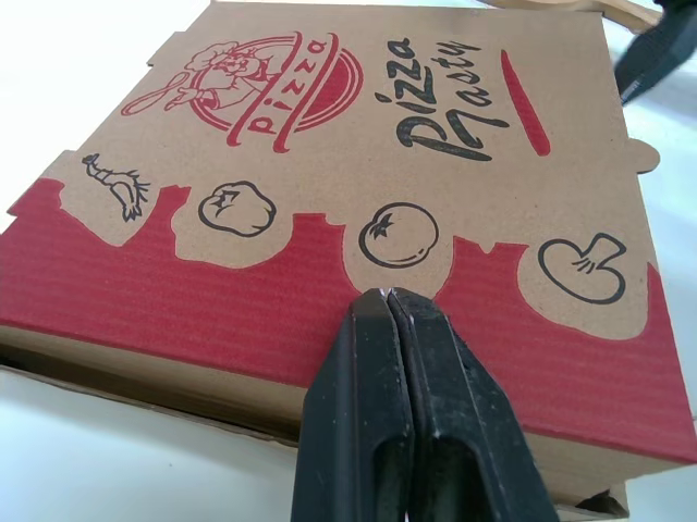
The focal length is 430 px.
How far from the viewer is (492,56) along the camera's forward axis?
0.536ft

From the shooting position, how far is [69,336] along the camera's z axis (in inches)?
3.97

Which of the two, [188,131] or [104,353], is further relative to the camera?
[188,131]

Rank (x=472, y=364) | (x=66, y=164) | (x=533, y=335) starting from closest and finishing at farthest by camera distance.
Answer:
(x=472, y=364) < (x=533, y=335) < (x=66, y=164)

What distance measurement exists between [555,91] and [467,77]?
0.03m

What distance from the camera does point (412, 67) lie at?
16.1 cm

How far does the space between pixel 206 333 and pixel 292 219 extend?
39 millimetres

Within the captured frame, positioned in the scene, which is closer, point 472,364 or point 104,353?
point 472,364

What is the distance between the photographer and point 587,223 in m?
0.12

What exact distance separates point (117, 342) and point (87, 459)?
0.05 metres

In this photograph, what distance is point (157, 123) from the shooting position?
0.481ft

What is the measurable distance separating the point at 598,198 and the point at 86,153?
156mm

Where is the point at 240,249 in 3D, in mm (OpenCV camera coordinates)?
(-29, -4, 114)

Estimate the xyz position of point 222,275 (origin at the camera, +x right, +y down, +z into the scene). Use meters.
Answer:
(-0.032, 0.003, 0.109)

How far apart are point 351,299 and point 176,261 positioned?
0.05 m

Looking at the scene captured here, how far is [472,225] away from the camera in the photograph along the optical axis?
11.7 cm

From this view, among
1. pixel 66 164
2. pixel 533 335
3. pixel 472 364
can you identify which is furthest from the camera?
pixel 66 164

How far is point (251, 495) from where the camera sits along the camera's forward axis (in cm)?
12.6

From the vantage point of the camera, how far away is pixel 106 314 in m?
0.10

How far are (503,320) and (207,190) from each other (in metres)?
0.09

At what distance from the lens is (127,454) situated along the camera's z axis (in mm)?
128

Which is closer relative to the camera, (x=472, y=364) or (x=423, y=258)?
(x=472, y=364)

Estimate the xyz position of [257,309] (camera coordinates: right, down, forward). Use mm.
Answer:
(-22, 11, 103)
